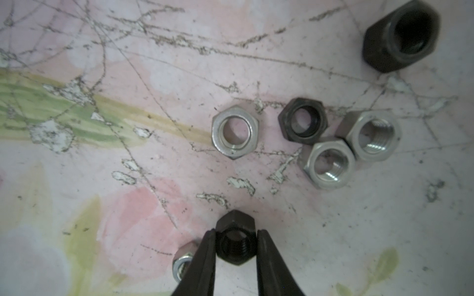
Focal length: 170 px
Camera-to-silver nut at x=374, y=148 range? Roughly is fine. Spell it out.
Nine centimetres

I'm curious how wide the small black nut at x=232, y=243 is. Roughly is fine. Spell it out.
Two centimetres

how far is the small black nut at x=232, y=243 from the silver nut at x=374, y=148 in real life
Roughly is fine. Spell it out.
Nine centimetres

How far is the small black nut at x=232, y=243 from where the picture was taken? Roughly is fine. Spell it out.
Ten centimetres

